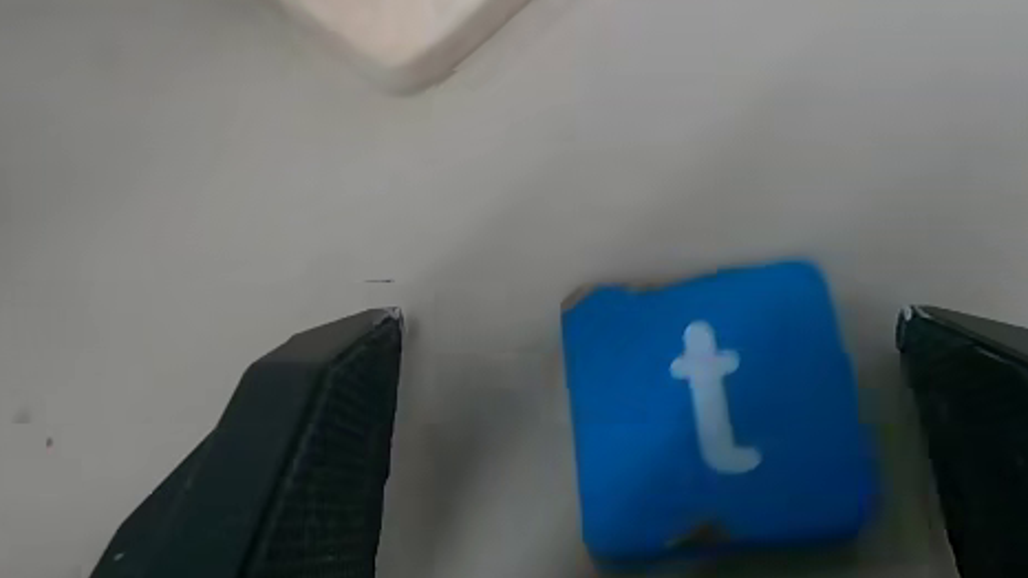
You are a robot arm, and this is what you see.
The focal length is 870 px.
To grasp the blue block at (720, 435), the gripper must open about 1.2 in.
